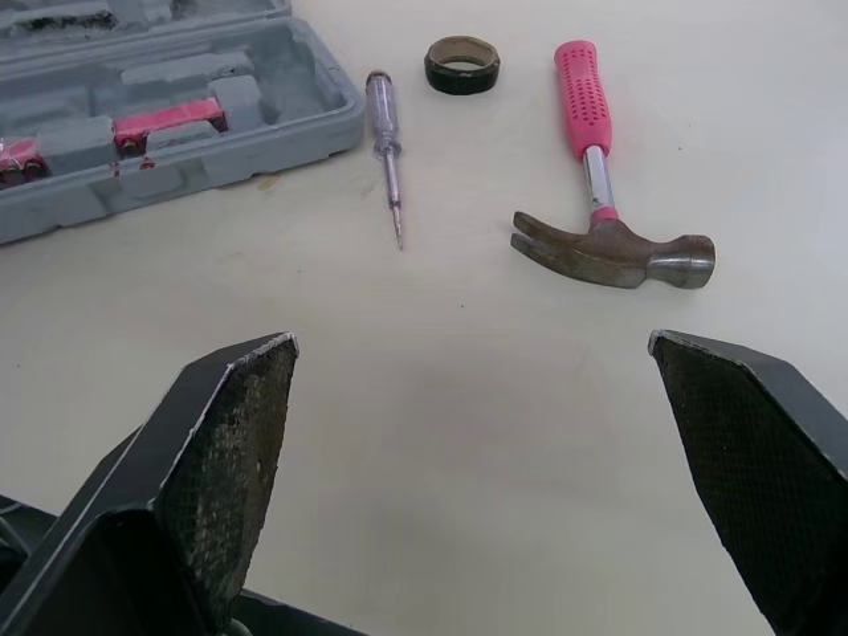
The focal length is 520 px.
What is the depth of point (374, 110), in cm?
25.5
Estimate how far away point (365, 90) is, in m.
0.278
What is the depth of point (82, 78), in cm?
26.4
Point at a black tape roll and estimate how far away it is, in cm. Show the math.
Position in the image: (467, 49)
Endpoints: (425, 65), (500, 65)
Apparent size = 500 - 425 = 75 px
Real size ≈ 3.9 cm
Distance = focal length * real size / apparent size = 520 * 3.9 / 75 = 27.0 cm
